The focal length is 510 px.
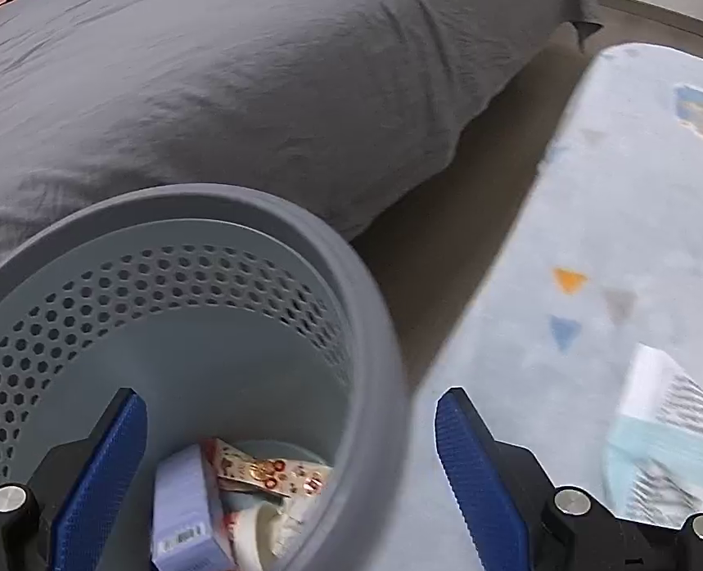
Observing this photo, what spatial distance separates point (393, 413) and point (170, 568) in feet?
0.68

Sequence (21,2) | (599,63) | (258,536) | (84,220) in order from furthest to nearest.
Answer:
1. (21,2)
2. (599,63)
3. (258,536)
4. (84,220)

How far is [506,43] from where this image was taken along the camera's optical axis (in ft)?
2.46

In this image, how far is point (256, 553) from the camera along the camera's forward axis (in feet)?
1.02

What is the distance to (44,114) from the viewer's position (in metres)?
0.37

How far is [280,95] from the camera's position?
0.44m

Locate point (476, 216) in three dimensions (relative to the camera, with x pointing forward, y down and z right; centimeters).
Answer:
(92.0, -12.8, 23.6)

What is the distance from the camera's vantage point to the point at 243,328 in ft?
1.08

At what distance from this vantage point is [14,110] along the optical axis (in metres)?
0.39

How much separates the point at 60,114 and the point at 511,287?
0.38m

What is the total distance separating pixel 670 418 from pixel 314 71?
429 millimetres

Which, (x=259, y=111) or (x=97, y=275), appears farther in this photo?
(x=259, y=111)

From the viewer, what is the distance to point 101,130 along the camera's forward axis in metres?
0.35

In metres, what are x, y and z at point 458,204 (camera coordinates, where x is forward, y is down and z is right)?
(0.942, -0.154, 0.207)

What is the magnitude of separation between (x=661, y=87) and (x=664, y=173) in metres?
0.13

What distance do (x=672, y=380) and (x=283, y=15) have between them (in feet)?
1.52

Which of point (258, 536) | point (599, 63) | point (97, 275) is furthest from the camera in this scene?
point (599, 63)

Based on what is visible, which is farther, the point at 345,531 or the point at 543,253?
the point at 543,253

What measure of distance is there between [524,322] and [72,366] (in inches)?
11.32

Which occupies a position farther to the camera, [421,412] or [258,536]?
[258,536]

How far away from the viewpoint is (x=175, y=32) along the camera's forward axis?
1.469 ft

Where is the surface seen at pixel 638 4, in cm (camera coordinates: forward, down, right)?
(148.4, -105.7, 114.2)

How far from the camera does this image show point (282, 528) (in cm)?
33.5
